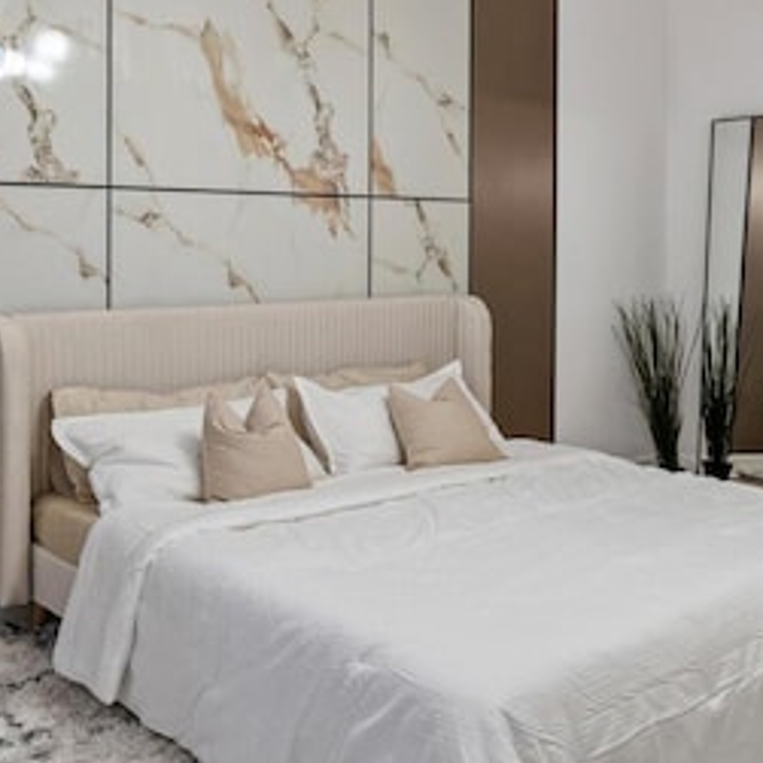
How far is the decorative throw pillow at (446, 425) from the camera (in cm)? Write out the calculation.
Opposite edges: (390, 390), (504, 458)
True span ≈ 44.6 cm
Apparent span = √((504 − 390)² + (458 − 390)²) = 133 px
Focal length ≈ 1070 px
Depth = focal length × true span / apparent span = 1070 × 44.6 / 133 = 358.8 cm
